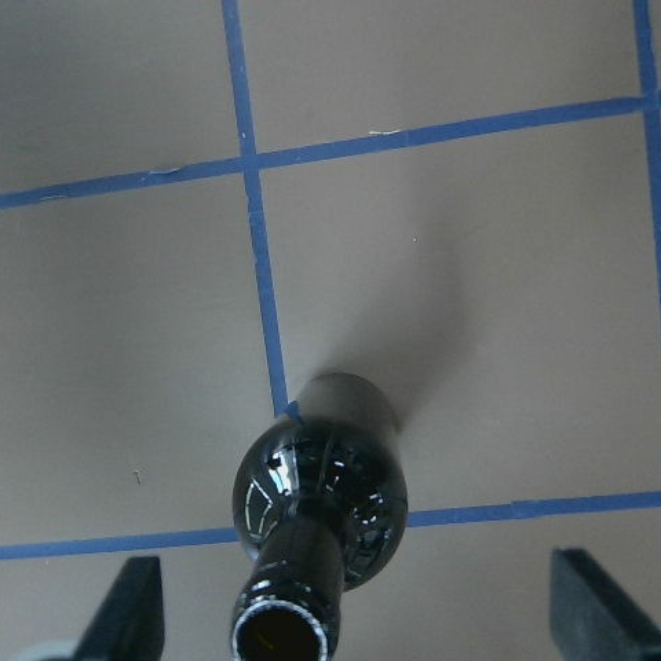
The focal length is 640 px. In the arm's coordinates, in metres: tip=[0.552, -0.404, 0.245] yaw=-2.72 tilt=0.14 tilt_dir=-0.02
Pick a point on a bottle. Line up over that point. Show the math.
Bottle: at (322, 482)
Where the gripper would land: (365, 478)
Offset right in the image: about -0.015 m
Offset up in the image: about 0.000 m
Image right, in the arm's axes = (cos(yaw), sin(yaw)) = (cos(-2.72), sin(-2.72)) = (-0.912, -0.409)
Image up, in the arm's axes = (-sin(yaw), cos(yaw)) = (0.409, -0.912)
Move = offset right * image right + offset up * image up = -0.015 * (-0.912, -0.409) + 0.000 * (0.409, -0.912) = (0.014, 0.006) m
Target = tip + move = (0.552, -0.404) + (0.014, 0.006) = (0.566, -0.398) m
Distance to move = sqrt(0.014^2 + 0.006^2) = 0.015 m
Lined up before moving (within 0.02 m)? 0.015 < 0.02, so yes
